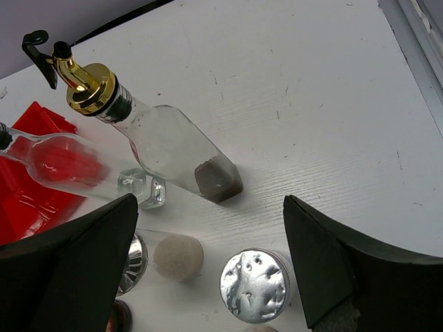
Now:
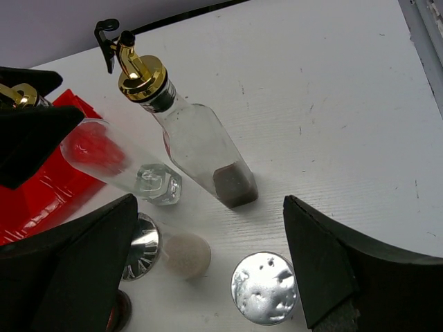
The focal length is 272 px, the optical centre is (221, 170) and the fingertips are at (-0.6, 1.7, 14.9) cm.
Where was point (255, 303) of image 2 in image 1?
[246, 303]
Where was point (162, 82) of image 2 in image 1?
[113, 91]
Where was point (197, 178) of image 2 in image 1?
[176, 180]
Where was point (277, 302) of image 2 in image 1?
[268, 299]
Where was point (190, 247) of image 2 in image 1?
[180, 249]
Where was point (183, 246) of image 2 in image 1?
[173, 249]
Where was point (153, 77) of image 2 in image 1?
[102, 86]
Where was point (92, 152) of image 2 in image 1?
[62, 169]
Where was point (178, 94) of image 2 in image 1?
[136, 99]
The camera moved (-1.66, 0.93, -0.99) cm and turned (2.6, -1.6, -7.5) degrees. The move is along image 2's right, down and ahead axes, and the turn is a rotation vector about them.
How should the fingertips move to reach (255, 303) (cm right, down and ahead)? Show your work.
In image 1: (246, 303)
Lens distortion: small
Corrected for the turn = (246, 303) rotated by (-2.6, 1.6, 7.5) degrees = (235, 322)
Disparity in x = 235 - 255 = -20 px
Pixels from centre = 235 - 221 = 14 px
Depth = (focal length × move right - pixels from centre × move ahead) / disparity = (272 × (-1.66) - 14 × (-0.99)) / (-20) = (-451.52 - (-13.86)) / (-20) = -437.66 / (-20) = 21.9 cm
Right of the camera ≈ 2.8 cm
Down from the camera ≈ 10.9 cm
Offset = (right, down, depth) - fingertips = (2.8, 10.9, 21.9) - (-0.6, 1.7, 14.9) = (3.4, 9.2, 7.0) cm
Between the fingers? no
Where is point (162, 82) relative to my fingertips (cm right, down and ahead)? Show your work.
In image 1: (113, 91)
Lens distortion: small
Corrected for the turn = (113, 91) rotated by (-2.6, 1.6, 7.5) degrees = (133, 92)
Disparity in x = 133 - 162 = -29 px
Pixels from centre = 133 - 221 = -88 px
Depth = (focal length × move right - pixels from centre × move ahead) / disparity = (272 × (-1.66) - (-88) × (-0.99)) / (-29) = (-451.52 - 87.12) / (-29) = -538.64 / (-29) = 18.6 cm
Right of the camera = (x - centre x) × depth / focal length = (162 - 221) × 18.6 / 272 = -4.0 cm
Down from the camera = (y - centre y) × depth / focal length = (82 - 170) × 18.6 / 272 = -6.0 cm
Offset = (right, down, depth) - fingertips = (-4.0, -6.0, 18.6) - (-0.6, 1.7, 14.9) = (-3.4, -7.7, 3.7) cm
Between the fingers? no
